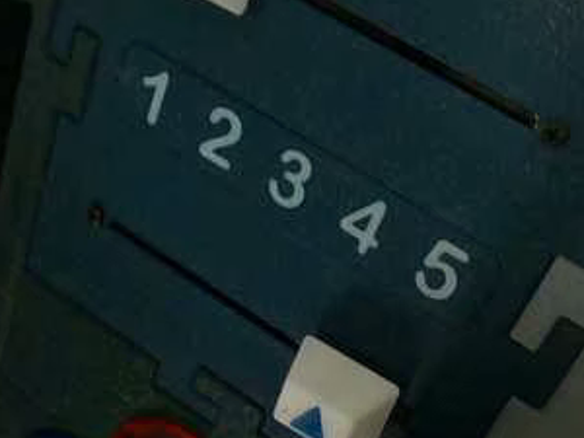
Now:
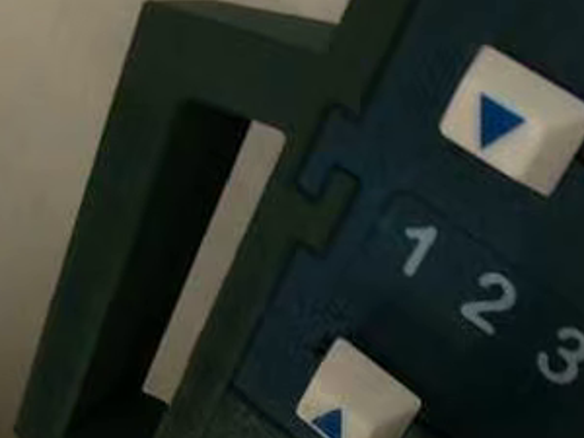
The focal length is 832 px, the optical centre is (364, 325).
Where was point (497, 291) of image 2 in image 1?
[225, 125]
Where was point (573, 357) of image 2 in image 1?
[297, 179]
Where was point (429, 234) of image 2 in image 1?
[162, 80]
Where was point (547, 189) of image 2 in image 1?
[239, 8]
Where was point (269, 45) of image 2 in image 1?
out of view
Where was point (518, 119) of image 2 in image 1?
out of view
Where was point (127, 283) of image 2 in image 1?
out of view
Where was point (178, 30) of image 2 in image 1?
out of view
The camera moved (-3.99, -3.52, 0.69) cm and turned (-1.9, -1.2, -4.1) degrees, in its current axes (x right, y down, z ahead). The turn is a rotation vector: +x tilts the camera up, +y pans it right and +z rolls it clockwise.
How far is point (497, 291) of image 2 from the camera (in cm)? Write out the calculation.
Match in image 1: (225, 125)
Lens distortion: small
With the camera's turn undone = (225, 125) rotated by (1.9, 1.2, 4.1) degrees = (257, 87)
Shift in x = 257 − 497 = -240 px
Pixels from centre = 257 − 364 = -107 px
Depth = (focal length × move right − pixels from centre × move ahead) ÷ shift = (832 × (-3.99) − (-107) × 0.69) ÷ (-240) = (-3319.68 − (-73.83)) ÷ (-240) = -3245.85 ÷ (-240) = 13.5 cm
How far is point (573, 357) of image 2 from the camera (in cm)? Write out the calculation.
Match in image 1: (297, 179)
Lens distortion: small
With the camera's turn undone = (297, 179) rotated by (1.9, 1.2, 4.1) degrees = (326, 147)
Shift in x = 326 − 573 = -247 px
Pixels from centre = 326 − 364 = -38 px
Depth = (focal length × move right − pixels from centre × move ahead) ÷ shift = (832 × (-3.99) − (-38) × 0.69) ÷ (-247) = (-3319.68 − (-26.22)) ÷ (-247) = -3293.46 ÷ (-247) = 13.3 cm
